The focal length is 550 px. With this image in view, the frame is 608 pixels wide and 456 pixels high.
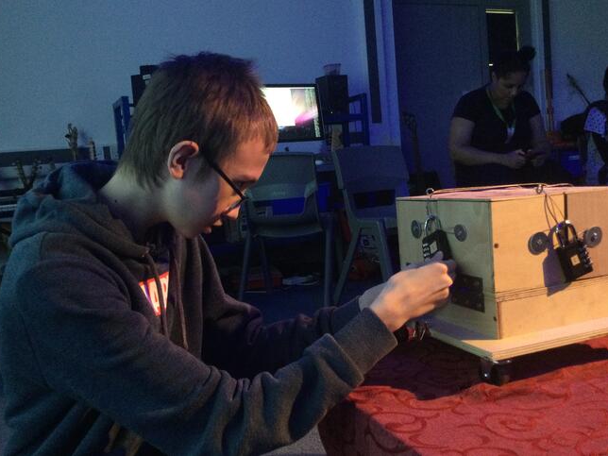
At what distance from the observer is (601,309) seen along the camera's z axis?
0.86 metres

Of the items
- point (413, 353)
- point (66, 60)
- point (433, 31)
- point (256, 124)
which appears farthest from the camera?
point (433, 31)

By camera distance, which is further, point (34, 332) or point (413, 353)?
point (413, 353)

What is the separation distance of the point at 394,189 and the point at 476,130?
0.67 m

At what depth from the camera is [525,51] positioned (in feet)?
8.80

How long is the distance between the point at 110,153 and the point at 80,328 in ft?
11.8

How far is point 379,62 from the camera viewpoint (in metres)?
4.32

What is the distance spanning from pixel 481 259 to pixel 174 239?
47 cm

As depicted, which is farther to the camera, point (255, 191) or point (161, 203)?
point (255, 191)

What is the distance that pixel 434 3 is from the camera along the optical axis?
4697 millimetres

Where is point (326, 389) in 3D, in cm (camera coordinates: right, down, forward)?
(2, 18, 63)

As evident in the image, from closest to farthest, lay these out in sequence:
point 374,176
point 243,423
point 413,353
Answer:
point 243,423, point 413,353, point 374,176

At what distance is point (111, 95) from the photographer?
3925 mm

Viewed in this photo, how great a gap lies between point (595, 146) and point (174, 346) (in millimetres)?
2924

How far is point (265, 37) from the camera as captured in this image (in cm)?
426

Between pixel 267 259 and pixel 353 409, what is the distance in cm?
332

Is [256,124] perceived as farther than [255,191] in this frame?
No

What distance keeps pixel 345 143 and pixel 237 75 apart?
336 centimetres

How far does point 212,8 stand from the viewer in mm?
4133

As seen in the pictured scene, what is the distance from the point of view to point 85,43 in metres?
3.86

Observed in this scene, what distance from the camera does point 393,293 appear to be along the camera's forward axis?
71 cm

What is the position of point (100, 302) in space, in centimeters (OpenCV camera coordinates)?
(-23, 8, 62)

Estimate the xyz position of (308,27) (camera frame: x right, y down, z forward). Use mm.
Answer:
(33, -1575, 4360)
